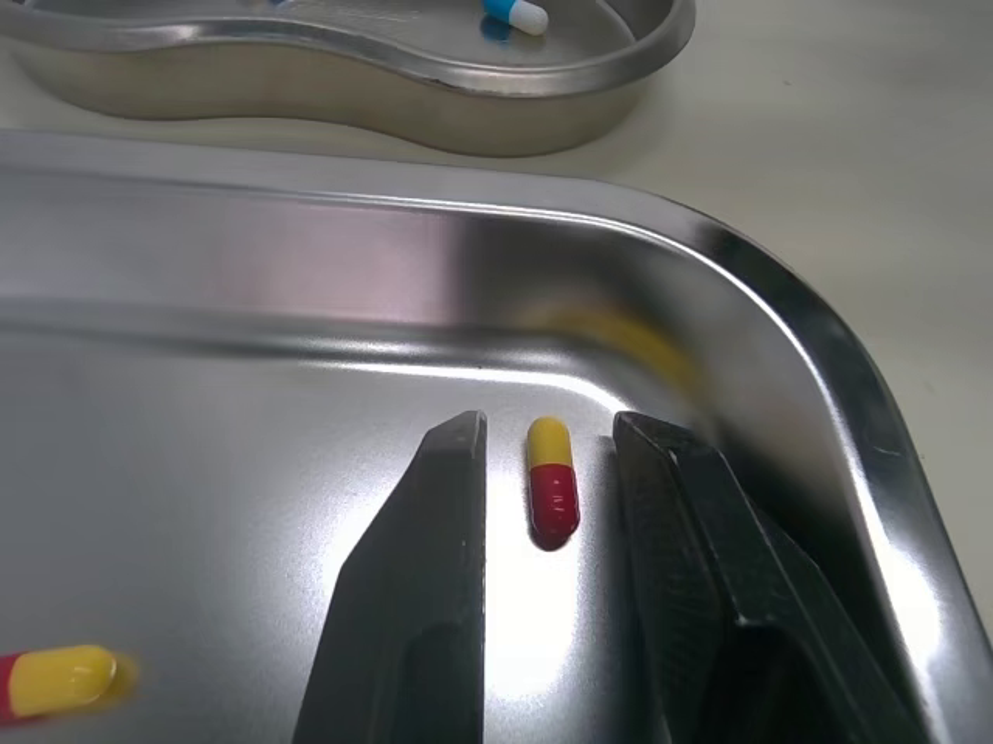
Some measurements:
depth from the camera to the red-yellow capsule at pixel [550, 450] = 4.0 inches
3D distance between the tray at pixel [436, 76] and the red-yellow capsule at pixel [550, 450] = 3.2 inches
